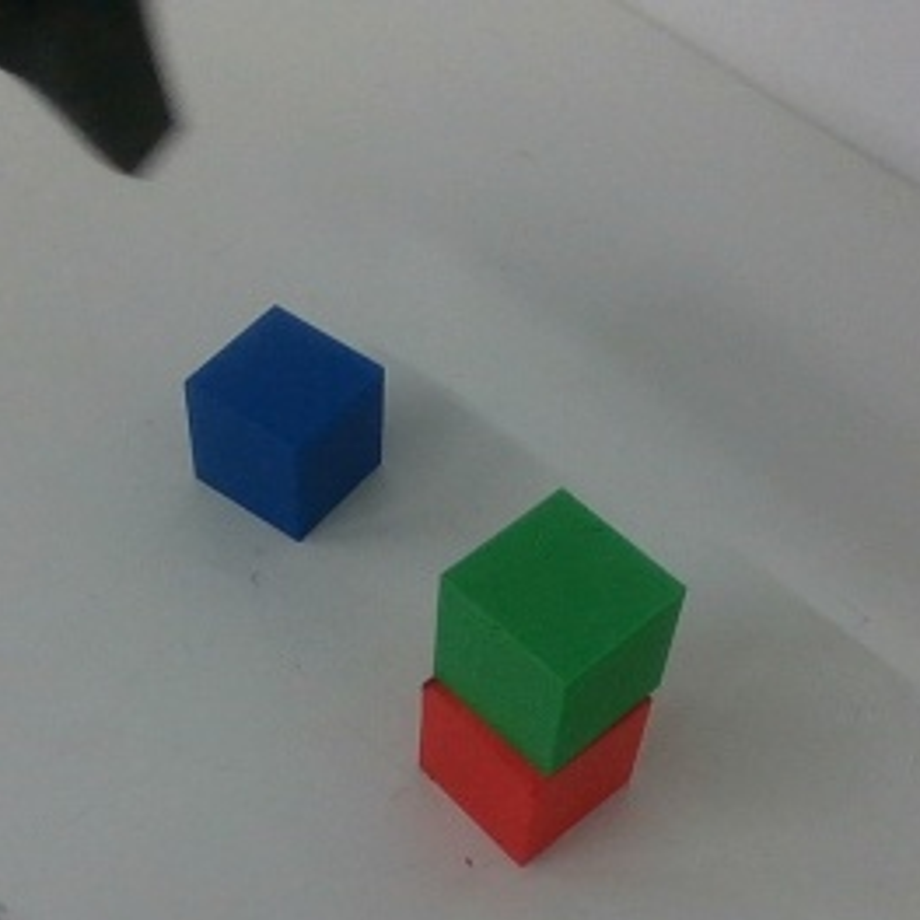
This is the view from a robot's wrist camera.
[request] What's the minimum gripper opening that fits around the blue cube in mm?
[reply] 70 millimeters
[request] How far away does the blue cube sit from the point where this was shot in mm?
[reply] 538 millimeters
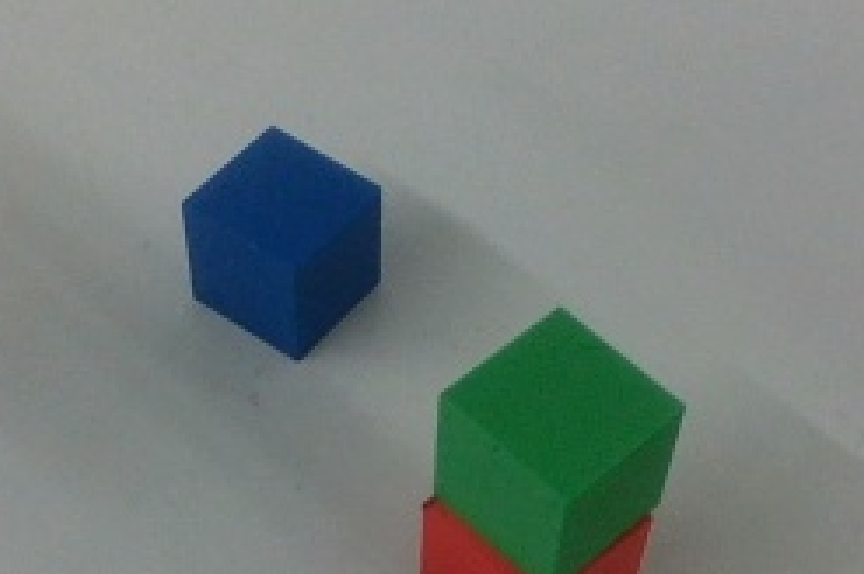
[request] How far away does the blue cube sit from the point where this was shot in mm?
[reply] 539 millimeters
